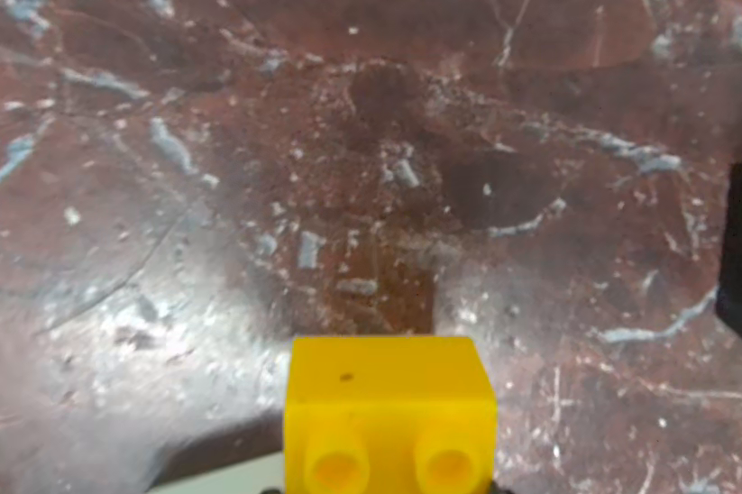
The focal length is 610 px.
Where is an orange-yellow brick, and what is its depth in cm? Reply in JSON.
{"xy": [393, 413], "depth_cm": 8.9}
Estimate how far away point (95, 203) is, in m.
0.113
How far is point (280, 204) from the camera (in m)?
0.115
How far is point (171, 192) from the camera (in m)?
0.114
